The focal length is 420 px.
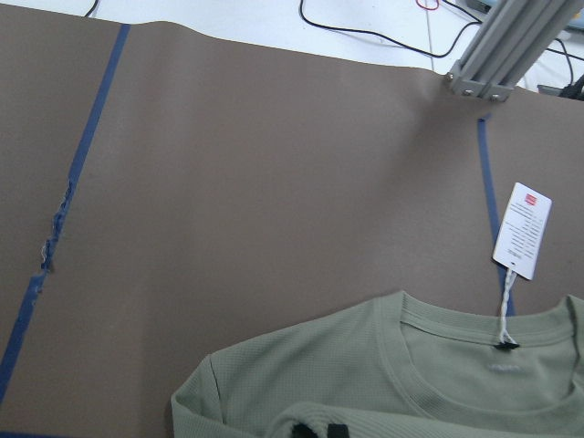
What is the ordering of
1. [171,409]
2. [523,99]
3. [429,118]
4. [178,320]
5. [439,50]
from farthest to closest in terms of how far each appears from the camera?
[439,50] → [523,99] → [429,118] → [178,320] → [171,409]

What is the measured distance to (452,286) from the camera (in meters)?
0.383

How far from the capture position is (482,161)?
0.449 m

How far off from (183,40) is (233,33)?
0.597ft

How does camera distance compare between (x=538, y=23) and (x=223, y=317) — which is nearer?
(x=223, y=317)

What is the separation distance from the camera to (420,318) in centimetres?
36.4

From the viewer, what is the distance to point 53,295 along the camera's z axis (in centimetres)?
33.3

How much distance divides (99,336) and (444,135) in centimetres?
38.4

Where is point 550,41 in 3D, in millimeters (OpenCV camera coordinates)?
(250, -174, 408)

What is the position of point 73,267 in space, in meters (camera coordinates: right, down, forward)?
(-0.178, 0.038, 0.344)

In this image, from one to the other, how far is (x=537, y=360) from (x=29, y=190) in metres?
0.463

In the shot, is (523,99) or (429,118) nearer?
(429,118)

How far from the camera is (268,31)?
634 mm

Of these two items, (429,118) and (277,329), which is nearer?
(277,329)

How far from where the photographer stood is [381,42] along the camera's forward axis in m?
0.659

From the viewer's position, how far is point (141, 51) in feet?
1.471

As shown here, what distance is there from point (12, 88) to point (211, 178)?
0.704 ft

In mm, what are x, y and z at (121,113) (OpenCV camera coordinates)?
(-166, -105, 413)

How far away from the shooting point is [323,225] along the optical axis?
39.0 centimetres

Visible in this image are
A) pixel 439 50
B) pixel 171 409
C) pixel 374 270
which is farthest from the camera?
pixel 439 50

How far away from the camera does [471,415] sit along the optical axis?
335mm

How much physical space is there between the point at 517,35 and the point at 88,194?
1.393ft

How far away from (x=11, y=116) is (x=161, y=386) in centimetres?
28.7
